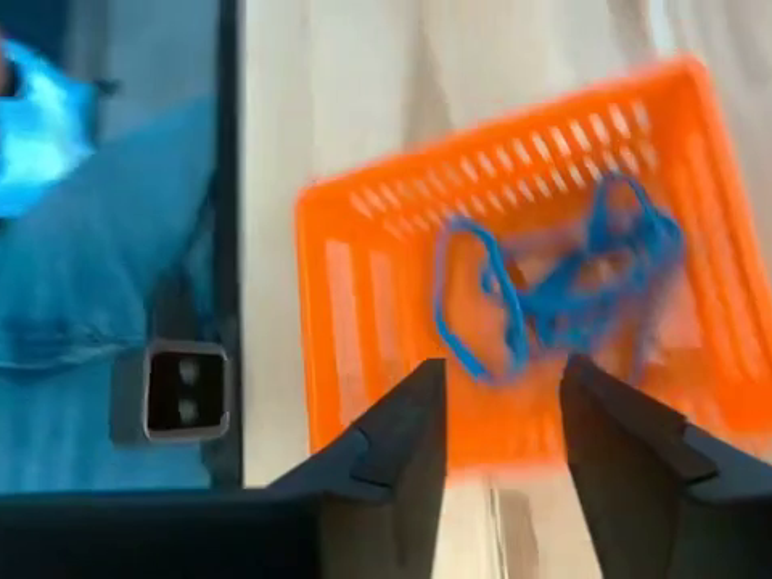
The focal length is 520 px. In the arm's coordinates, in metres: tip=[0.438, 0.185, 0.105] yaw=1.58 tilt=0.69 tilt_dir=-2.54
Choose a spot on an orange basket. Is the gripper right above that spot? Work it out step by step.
Orange basket: pixel (510, 174)
Spot straight below the gripper: (601, 385)
Gap right in the picture ≈ -0.025 m
Gap up in the picture ≈ 0.079 m
Picture right, in the arm's axes = (cos(yaw), sin(yaw)) = (cos(1.58), sin(1.58)) = (-0.009, 1.000)
Picture up, in the arm's axes = (-sin(yaw), cos(yaw)) = (-1.000, -0.009)
Move = gap right · picture right + gap up · picture up = -0.025 · (-0.009, 1.000) + 0.079 · (-1.000, -0.009) = (-0.079, -0.026) m
New position = tip + move = (0.438, 0.185) + (-0.079, -0.026) = (0.359, 0.159) m
Length of the move = √((-0.079)² + (-0.026)²) = 0.083 m
Lined up (within 0.02 m)? 0.083 ≥ 0.02, so no
